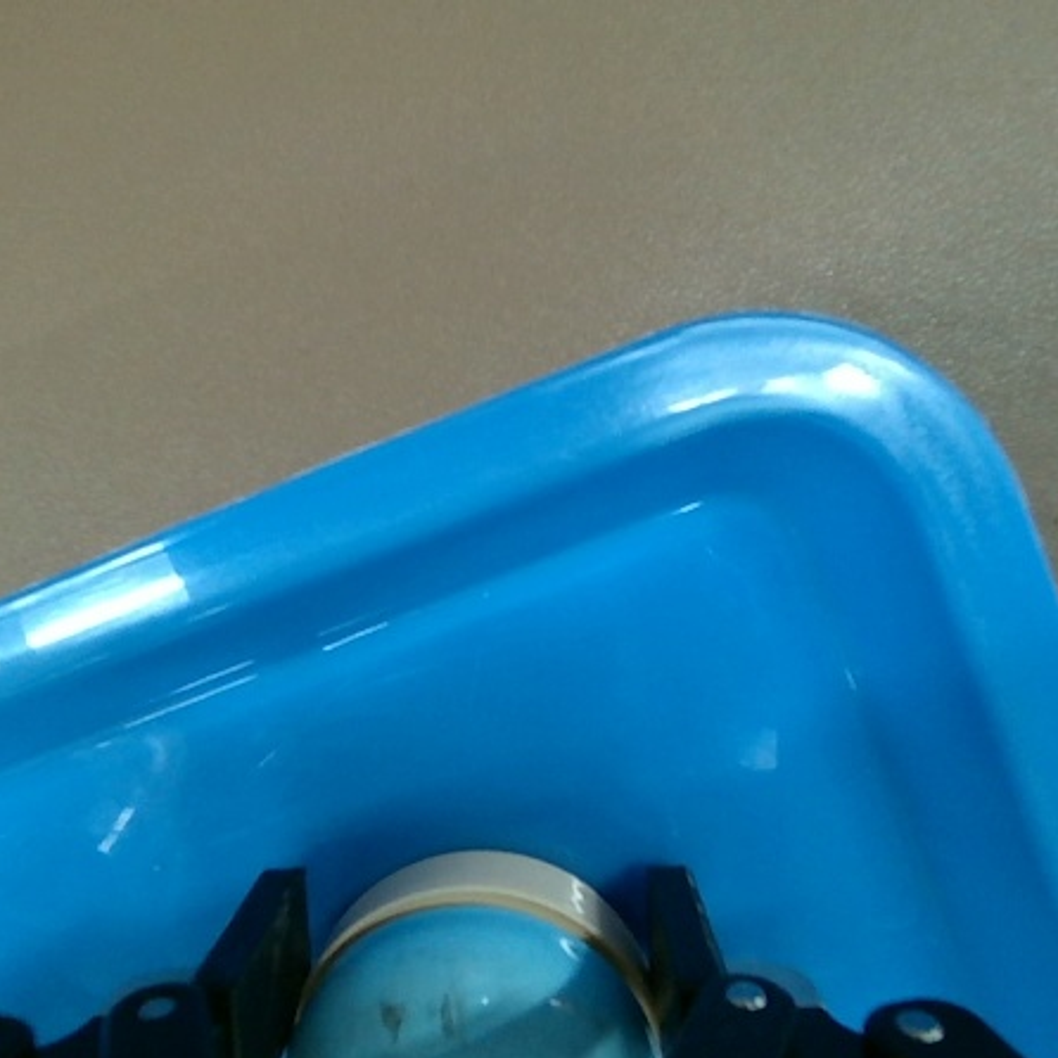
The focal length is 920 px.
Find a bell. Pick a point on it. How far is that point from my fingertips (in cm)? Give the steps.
Where the fingertips would meet: pixel (473, 907), depth ≈ 16.4 cm
Bell: pixel (470, 1006), depth ≈ 12.6 cm
Forward = object depth - fingertip depth = 12.6 - 16.4 = -3.8 cm
Right of the fingertips ≈ 0.2 cm
Down from the fingertips ≈ 0.0 cm
Straight-line distance = √(forward² + right² + down²) = √((-3.8)² + 0.2² + 0.0²) = 3.8 cm
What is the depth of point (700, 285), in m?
0.15
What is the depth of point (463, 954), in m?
0.13
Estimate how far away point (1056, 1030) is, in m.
0.14
